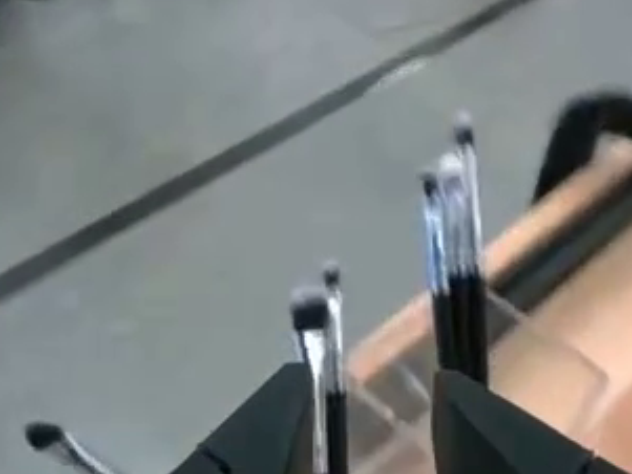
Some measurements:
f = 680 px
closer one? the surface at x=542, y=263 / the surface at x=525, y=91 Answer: The nearer one is the surface at x=542, y=263.
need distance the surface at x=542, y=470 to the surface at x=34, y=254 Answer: 160.8 cm
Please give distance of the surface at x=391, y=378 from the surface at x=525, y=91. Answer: Close to 176.5 cm.
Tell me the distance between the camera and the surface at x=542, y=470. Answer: I'd estimate 7.0 cm.
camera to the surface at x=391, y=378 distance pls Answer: Depth: 28.1 cm.
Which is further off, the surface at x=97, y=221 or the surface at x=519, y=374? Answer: It's the surface at x=97, y=221.
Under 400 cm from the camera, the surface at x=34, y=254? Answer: yes
